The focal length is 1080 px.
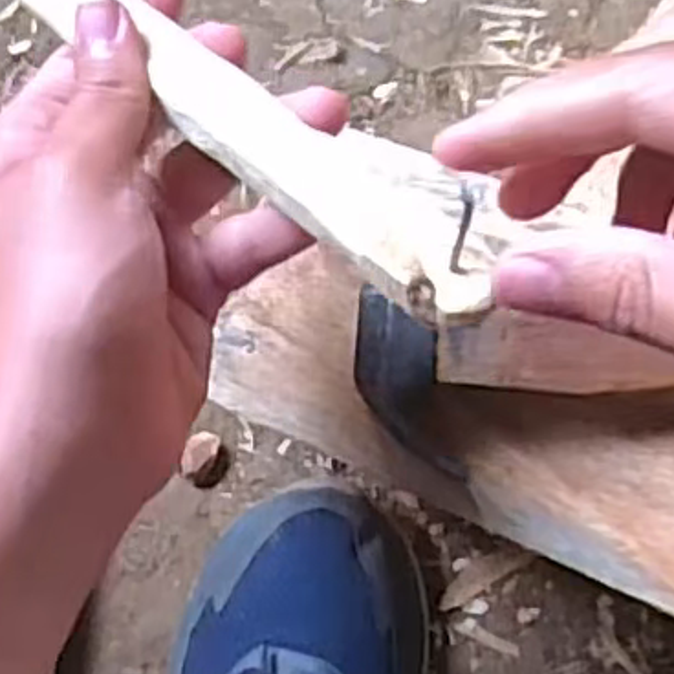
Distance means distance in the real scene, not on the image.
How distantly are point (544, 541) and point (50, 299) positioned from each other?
0.680ft

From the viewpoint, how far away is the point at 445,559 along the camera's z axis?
1.685 ft

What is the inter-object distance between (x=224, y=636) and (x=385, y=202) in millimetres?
274

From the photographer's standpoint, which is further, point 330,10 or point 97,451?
point 330,10

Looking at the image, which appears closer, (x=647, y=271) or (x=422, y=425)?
(x=647, y=271)

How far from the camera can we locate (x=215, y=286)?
0.30 metres

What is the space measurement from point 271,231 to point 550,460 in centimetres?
14.8

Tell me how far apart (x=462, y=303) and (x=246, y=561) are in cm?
26.6

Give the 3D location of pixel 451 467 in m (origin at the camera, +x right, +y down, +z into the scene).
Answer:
(0.040, 0.046, 0.384)

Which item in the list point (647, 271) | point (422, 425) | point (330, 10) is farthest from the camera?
point (330, 10)

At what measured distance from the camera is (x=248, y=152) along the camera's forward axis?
0.915 ft

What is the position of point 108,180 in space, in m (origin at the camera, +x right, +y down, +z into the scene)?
(-0.055, -0.038, 0.261)

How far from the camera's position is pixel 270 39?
527mm

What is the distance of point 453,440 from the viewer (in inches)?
15.12

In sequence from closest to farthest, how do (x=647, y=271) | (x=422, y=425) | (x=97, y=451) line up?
(x=647, y=271) → (x=97, y=451) → (x=422, y=425)

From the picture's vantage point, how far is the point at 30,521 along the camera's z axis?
0.818ft

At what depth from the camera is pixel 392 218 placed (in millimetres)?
260

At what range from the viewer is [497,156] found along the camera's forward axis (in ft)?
0.75

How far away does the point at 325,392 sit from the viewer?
40.0 cm

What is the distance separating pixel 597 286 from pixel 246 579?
0.979 ft

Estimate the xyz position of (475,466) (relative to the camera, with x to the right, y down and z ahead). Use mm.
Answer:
(48, 46, 384)

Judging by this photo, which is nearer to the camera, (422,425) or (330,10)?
(422,425)

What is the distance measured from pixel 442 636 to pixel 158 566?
14.2 cm
